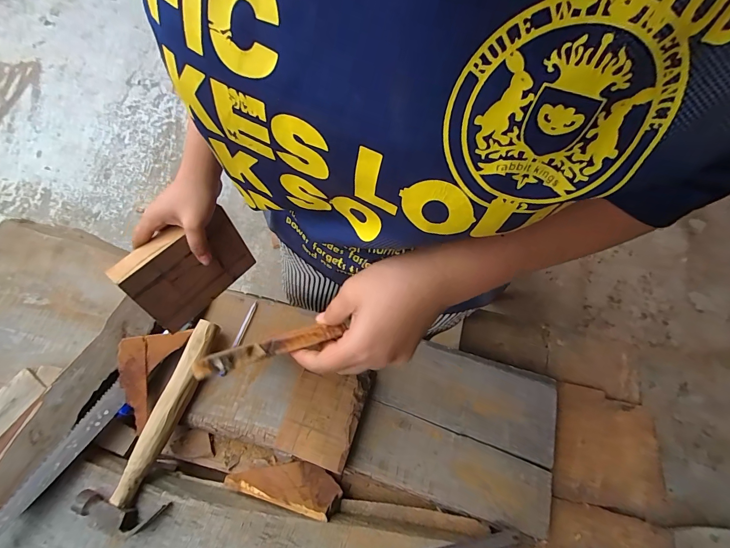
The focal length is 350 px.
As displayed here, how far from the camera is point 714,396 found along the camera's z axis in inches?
53.32

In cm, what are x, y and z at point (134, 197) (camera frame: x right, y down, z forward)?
(-100.8, -33.0, 149.7)

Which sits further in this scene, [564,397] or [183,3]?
[564,397]

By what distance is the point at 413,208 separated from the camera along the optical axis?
19.0 centimetres

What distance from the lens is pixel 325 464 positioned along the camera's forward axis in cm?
47.6

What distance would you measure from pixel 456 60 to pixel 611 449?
2.068 feet

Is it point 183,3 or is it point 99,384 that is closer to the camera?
point 183,3

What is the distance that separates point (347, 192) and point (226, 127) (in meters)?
0.082

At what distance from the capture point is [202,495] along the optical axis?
493 millimetres

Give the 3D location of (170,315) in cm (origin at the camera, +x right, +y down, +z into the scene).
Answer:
(-25.5, 5.5, 44.9)

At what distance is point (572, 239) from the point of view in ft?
0.902

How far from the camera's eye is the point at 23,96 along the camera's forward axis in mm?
1748

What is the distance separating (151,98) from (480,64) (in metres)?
2.127

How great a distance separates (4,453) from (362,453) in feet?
1.650

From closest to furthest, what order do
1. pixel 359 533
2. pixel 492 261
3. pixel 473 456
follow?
pixel 492 261 < pixel 359 533 < pixel 473 456

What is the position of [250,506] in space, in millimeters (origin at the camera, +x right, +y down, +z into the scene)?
(-161, 325, 483)

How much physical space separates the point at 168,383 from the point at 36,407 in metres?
0.183

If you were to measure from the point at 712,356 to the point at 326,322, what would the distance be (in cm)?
172.7

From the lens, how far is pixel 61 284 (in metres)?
0.636

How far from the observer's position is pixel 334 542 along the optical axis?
46.0 centimetres

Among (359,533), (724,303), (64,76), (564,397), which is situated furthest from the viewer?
(64,76)

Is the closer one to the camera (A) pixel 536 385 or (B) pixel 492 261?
(B) pixel 492 261

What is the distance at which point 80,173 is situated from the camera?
61.25 inches
